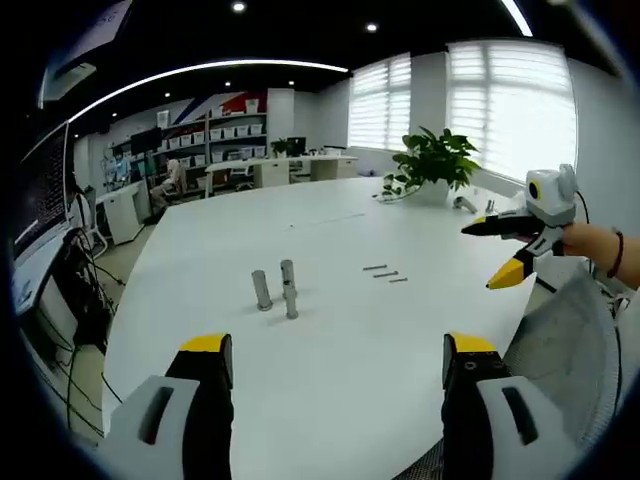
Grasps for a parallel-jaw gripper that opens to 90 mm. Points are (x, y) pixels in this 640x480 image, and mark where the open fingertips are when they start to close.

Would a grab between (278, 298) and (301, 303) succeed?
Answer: Yes

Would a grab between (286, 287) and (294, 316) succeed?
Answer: Yes

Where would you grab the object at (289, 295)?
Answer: [[278, 302], [302, 300]]

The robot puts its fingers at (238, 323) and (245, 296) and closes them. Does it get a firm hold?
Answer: No

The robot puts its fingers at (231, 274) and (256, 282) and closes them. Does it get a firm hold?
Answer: No

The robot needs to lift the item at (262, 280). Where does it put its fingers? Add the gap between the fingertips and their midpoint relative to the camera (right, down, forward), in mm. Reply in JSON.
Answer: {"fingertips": [[251, 290], [271, 288]], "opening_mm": 32, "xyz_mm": [-108, 69, 300]}

